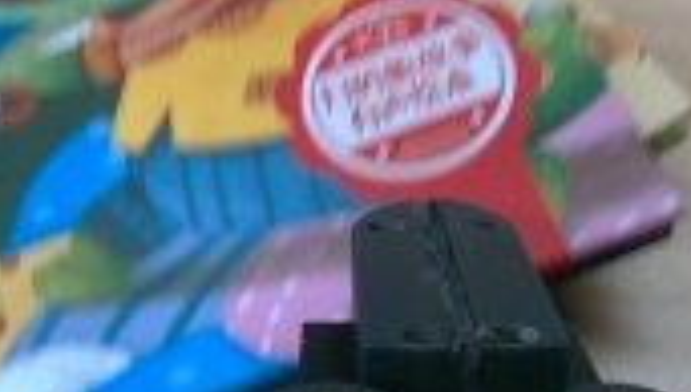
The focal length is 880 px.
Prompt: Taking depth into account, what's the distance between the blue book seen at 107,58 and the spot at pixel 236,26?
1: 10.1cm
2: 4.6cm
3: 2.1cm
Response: 3

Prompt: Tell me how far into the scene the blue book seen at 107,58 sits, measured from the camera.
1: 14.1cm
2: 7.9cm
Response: 1

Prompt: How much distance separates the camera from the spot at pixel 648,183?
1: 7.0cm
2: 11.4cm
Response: 2

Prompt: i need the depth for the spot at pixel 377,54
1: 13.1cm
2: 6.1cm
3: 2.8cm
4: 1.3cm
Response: 1

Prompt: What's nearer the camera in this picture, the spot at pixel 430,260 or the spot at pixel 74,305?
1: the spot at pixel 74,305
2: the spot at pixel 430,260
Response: 2

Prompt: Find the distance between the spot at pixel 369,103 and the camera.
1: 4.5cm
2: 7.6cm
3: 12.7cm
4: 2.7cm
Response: 3

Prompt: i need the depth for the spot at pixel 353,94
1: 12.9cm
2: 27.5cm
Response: 1

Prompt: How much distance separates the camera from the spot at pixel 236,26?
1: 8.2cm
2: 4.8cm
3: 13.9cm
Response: 3

